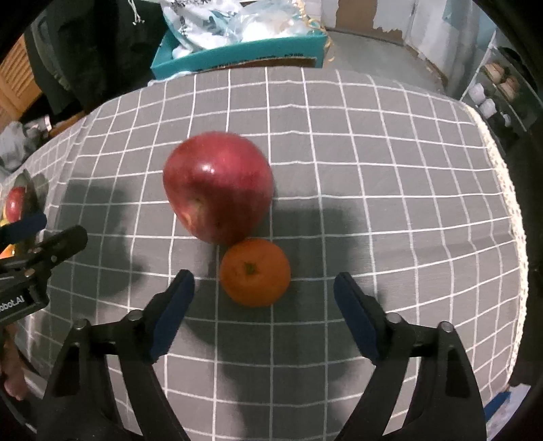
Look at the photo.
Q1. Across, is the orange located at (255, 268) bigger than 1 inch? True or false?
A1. True.

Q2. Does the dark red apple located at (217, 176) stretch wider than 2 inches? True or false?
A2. True.

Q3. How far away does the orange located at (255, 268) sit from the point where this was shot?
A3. 4 inches.

